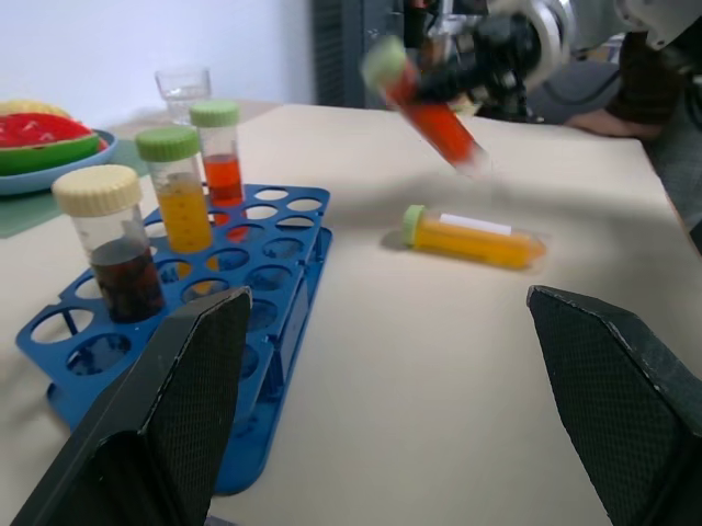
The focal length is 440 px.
**Question:** Keeping the cream cap at (95, 191) visible while masking the white label at (452, 219), from which side of the image should a card slide in: left or right?
**Answer:** right

**Question:** If the wrist camera rolled 180 degrees about its lens axis, on which side of the cream cap at (95, 191) would the white label at (452, 219) appear, right or left?
**Answer:** left

**Question:** If both were the same real size, which would look smaller in the photo: the white label at (452, 219) or the cream cap at (95, 191)?
**Answer:** the white label

